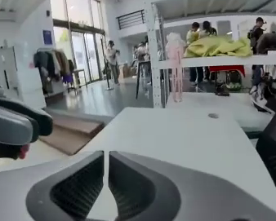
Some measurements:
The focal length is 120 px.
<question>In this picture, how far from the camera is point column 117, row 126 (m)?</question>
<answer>about 0.618 m</answer>
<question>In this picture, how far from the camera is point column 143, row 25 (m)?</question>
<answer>about 6.058 m</answer>
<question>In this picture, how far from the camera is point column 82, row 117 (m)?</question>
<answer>about 2.117 m</answer>
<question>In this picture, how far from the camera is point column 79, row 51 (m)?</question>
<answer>about 4.399 m</answer>
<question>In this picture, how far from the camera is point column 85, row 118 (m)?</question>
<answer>about 2.098 m</answer>
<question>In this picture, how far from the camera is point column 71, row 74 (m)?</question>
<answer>about 3.552 m</answer>
